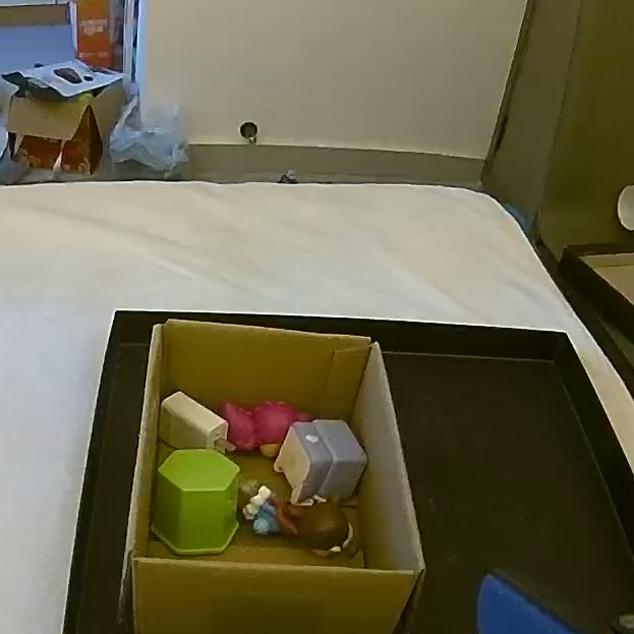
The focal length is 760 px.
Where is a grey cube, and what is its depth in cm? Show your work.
Pixel: (327, 460)
Opposite edges: (315, 421), (324, 499)
Size in pixels = sqrt((324 - 315)^2 + (499 - 421)^2) = 79 px
Real size: about 5.1 cm
Depth = focal length * real size / size in pixels = 760 * 5.1 / 79 = 49.1 cm
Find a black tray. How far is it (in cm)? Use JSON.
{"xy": [511, 490], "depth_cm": 53.0}
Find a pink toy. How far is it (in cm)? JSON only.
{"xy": [264, 422], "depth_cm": 50.6}
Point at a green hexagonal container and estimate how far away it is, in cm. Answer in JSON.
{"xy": [192, 498], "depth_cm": 43.2}
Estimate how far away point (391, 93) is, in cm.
166.0
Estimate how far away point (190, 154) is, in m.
1.637
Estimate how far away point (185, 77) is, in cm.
158.7
